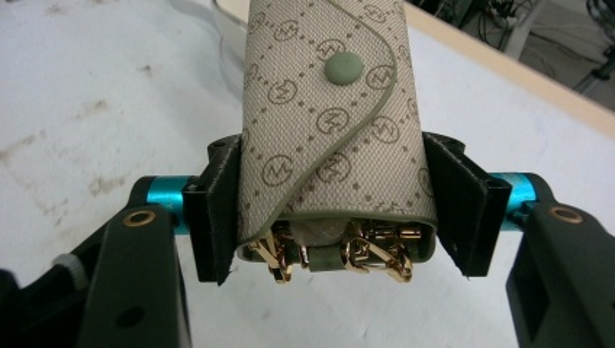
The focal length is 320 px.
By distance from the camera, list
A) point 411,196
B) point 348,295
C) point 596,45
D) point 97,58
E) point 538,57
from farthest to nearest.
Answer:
1. point 596,45
2. point 538,57
3. point 97,58
4. point 348,295
5. point 411,196

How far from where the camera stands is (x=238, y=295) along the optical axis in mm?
176

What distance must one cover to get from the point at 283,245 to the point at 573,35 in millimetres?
2129

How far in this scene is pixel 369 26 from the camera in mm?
104

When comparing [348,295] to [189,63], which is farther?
[189,63]

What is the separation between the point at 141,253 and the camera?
61 mm

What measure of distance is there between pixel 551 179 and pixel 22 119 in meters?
0.40

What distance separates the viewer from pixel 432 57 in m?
0.32

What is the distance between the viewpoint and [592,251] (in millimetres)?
62

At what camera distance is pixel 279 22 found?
0.371 ft

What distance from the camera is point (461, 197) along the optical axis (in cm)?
8.4

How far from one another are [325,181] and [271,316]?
0.12 metres

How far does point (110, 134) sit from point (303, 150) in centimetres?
19.7

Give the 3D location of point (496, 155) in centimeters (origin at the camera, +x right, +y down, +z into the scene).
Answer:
(15.5, -1.5, 25.7)

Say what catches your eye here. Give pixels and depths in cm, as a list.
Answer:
- key pouch [332, 123]: 9.2 cm

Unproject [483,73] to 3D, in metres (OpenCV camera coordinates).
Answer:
(0.179, -0.101, 0.316)

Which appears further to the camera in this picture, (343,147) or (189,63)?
(189,63)

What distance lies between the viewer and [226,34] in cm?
21.9
